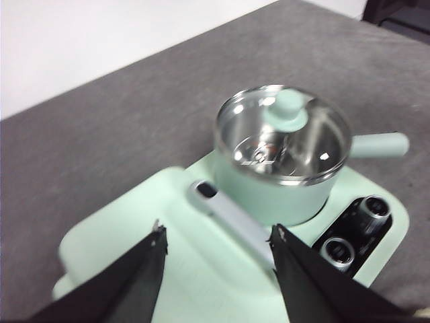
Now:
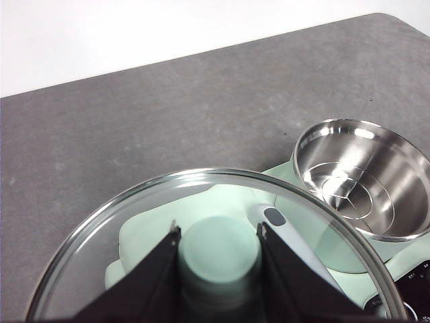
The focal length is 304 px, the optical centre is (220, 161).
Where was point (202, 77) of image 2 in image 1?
[129, 89]
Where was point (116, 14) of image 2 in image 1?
[25, 46]
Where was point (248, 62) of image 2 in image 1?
[172, 66]
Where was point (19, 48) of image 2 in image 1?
out of view
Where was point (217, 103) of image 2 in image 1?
[148, 110]
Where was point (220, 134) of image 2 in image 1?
[157, 138]
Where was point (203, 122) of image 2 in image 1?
[137, 130]
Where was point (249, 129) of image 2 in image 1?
[184, 127]
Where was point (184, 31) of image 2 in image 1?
[101, 50]
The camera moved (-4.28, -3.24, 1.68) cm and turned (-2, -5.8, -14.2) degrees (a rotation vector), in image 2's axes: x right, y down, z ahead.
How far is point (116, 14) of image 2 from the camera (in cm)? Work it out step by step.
Match in image 1: (25, 46)
Lens distortion: small
Corrected for the turn = (25, 46) rotated by (2, 5.8, 14.2) degrees = (96, 1)
Parallax in x = 96 - 116 = -20 px
Pixels from centre = 96 - 220 = -124 px
Depth = (focal length × move right - pixels from centre × move ahead) / parallax = (304 × (-4.28) - (-124) × 1.68) / (-20) = (-1301.12 - (-208.32)) / (-20) = -1092.8 / (-20) = 54.6 cm
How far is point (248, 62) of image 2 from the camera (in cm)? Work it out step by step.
Match in image 1: (172, 66)
Lens distortion: small
Corrected for the turn = (172, 66) rotated by (2, 5.8, 14.2) degrees = (229, 50)
Parallax in x = 229 - 248 = -19 px
Pixels from centre = 229 - 220 = 9 px
Depth = (focal length × move right - pixels from centre × move ahead) / parallax = (304 × (-4.28) - 9 × 1.68) / (-19) = (-1301.12 - 15.12) / (-19) = -1316.24 / (-19) = 69.3 cm
